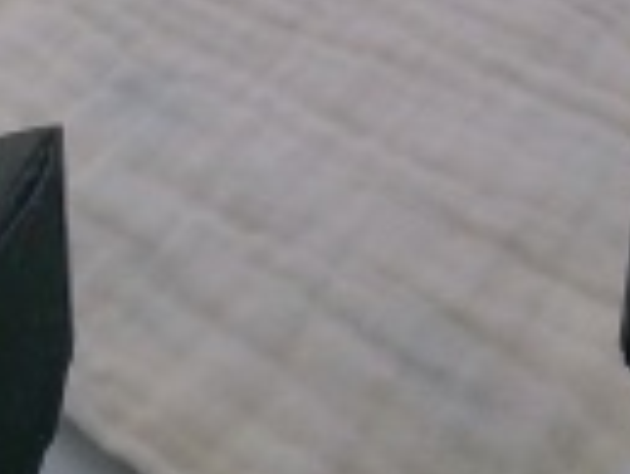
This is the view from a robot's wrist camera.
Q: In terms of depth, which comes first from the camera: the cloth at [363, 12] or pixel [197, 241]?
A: Pixel [197, 241].
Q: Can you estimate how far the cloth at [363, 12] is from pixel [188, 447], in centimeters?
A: 8.4 cm.
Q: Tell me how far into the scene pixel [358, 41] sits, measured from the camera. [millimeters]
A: 178 mm.
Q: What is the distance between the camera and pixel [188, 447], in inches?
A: 5.3 in.
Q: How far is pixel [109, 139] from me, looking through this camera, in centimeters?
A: 16.0 cm.
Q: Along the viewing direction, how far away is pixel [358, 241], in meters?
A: 0.156 m.
